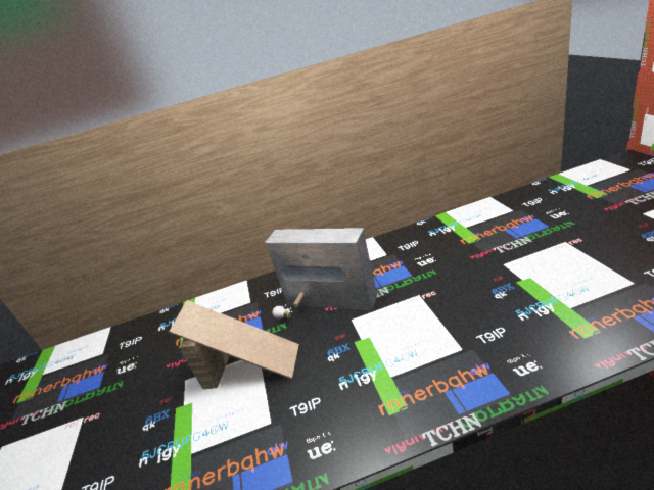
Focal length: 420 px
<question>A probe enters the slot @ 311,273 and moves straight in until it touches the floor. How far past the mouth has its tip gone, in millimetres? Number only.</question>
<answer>45</answer>
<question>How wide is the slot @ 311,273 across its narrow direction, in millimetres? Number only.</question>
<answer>41</answer>
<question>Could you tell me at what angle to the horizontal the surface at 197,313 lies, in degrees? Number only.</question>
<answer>38</answer>
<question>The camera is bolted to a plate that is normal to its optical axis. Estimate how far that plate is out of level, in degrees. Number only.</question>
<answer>59</answer>
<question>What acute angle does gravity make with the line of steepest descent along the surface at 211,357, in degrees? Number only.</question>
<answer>0</answer>
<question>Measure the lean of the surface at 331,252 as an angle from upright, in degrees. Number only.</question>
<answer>0</answer>
